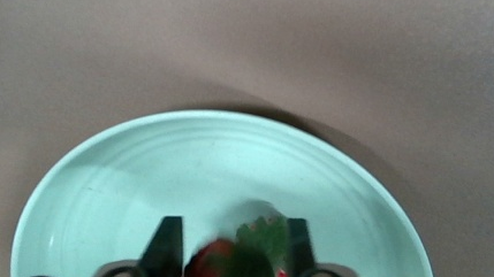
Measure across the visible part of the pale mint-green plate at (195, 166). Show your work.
True size ≈ 16.0 cm
Opposite edges: (30, 199), (397, 203)
Size in the image = √((397 − 30)² + (203 − 199)²) = 367 px
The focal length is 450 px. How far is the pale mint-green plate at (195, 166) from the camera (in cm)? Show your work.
Depth = focal length × true size ÷ size in the image = 450 × 16.0 ÷ 367 = 19.6 cm
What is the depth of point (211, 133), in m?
0.20
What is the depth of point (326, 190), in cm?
20.8
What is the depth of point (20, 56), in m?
0.21
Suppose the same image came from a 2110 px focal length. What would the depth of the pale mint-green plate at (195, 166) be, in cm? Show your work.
Depth = focal length × true size ÷ size in the image = 2110 × 16.0 ÷ 367 = 92.0 cm
